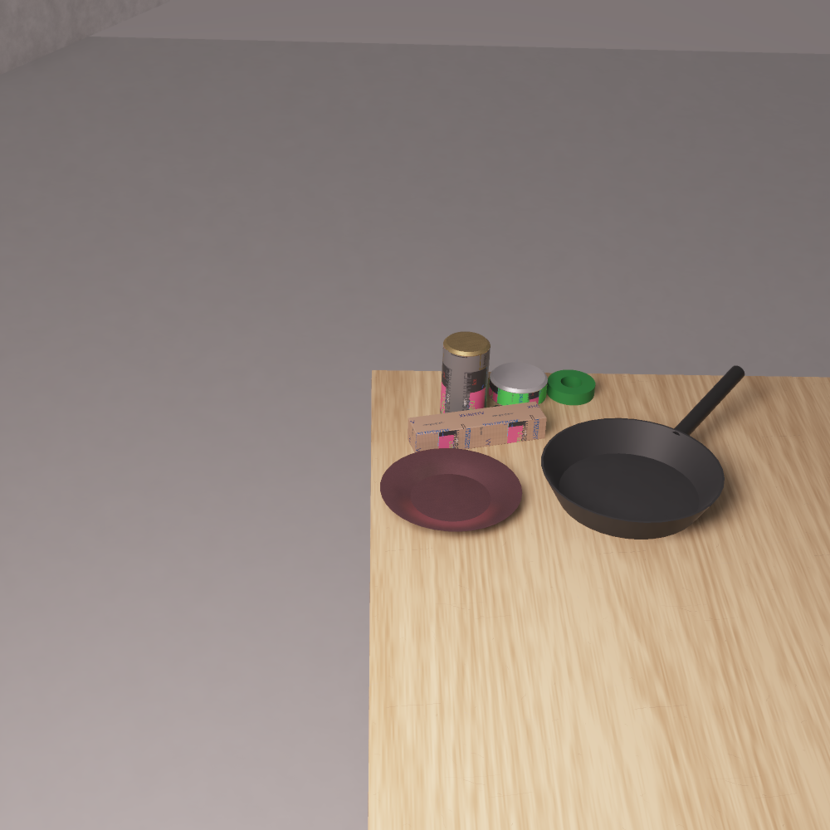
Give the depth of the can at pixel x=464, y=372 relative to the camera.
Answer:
1.91 m
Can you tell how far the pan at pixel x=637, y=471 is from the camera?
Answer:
1.88 m
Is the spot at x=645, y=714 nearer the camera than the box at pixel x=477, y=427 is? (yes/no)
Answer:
Yes
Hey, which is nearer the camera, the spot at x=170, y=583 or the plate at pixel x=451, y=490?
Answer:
The plate at pixel x=451, y=490
